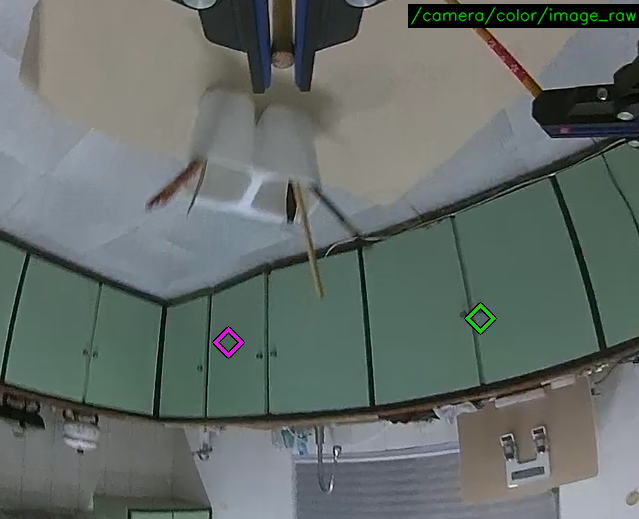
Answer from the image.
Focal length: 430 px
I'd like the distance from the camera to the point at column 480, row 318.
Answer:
around 1.51 m
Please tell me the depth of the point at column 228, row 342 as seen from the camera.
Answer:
around 2.17 m
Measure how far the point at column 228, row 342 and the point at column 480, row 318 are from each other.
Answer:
around 1.27 m
